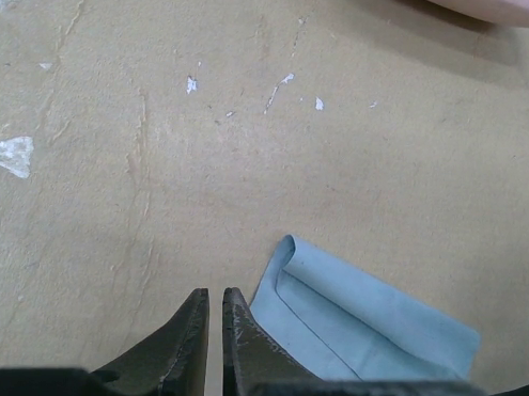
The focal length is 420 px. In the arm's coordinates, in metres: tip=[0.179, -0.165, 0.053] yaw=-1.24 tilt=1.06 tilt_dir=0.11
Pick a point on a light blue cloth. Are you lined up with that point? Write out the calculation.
Light blue cloth: at (344, 322)
Where the gripper would land if lowered vertically: (188, 299)
Error right in the image ≈ 0.082 m
Error up in the image ≈ -0.011 m
Image right, in the arm's axes = (cos(yaw), sin(yaw)) = (cos(-1.24), sin(-1.24)) = (0.325, -0.946)
Image up, in the arm's axes = (-sin(yaw), cos(yaw)) = (0.946, 0.325)
Move = error right × image right + error up × image up = 0.082 × (0.325, -0.946) + (-0.011) × (0.946, 0.325) = (0.016, -0.081) m
Goal = tip + move = (0.179, -0.165) + (0.016, -0.081) = (0.195, -0.246) m
Length of the move = √(0.016² + (-0.081)²) = 0.083 m
Lined up (within 0.02 m)? 0.083 ≥ 0.02, so no
